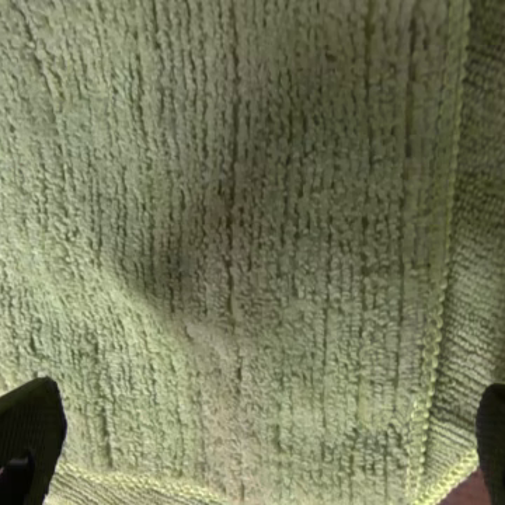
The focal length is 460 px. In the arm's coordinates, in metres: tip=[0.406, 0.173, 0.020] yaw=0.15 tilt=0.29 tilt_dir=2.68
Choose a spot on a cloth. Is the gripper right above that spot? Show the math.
Cloth: at (267, 215)
Where the gripper would land: (286, 363)
Error right in the picture ≈ -0.005 m
Error up in the picture ≈ 0.038 m
Picture right, in the arm's axes = (cos(yaw), sin(yaw)) = (cos(0.15), sin(0.15)) = (0.989, 0.149)
Picture up, in the arm's axes = (-sin(yaw), cos(yaw)) = (-0.149, 0.989)
Move = error right × picture right + error up × picture up = -0.005 × (0.989, 0.149) + 0.038 × (-0.149, 0.989) = (-0.011, 0.037) m
Goal = tip + move = (0.406, 0.173) + (-0.011, 0.037) = (0.395, 0.210) m
Length of the move = √((-0.011)² + 0.037²) = 0.039 m
Lined up (within 0.02 m)? 0.039 ≥ 0.02, so no
